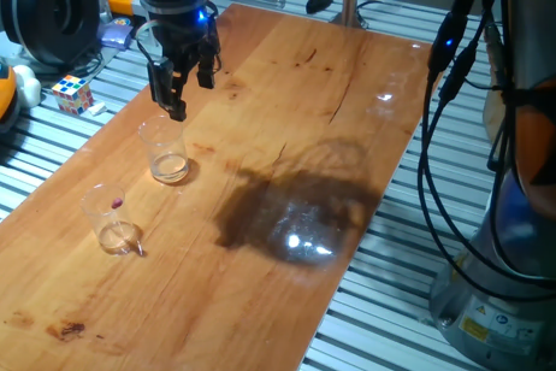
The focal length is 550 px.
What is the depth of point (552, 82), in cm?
47.0
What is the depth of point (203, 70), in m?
0.844
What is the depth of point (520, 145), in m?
0.510
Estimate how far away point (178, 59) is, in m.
0.748
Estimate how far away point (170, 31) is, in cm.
71.3
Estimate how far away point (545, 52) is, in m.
0.467
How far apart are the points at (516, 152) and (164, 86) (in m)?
0.445
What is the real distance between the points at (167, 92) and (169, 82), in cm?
1.3
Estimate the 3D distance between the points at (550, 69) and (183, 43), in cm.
44.5
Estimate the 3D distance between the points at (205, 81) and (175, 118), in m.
0.098
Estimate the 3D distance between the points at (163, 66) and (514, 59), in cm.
42.6
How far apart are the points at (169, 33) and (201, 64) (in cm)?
12.7
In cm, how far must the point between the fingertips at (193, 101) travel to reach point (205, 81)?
4.4
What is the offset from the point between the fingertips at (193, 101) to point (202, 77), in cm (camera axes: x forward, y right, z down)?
1.6, 1.3, -4.1
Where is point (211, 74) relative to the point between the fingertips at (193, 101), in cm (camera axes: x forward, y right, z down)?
0.3, 2.7, -4.3
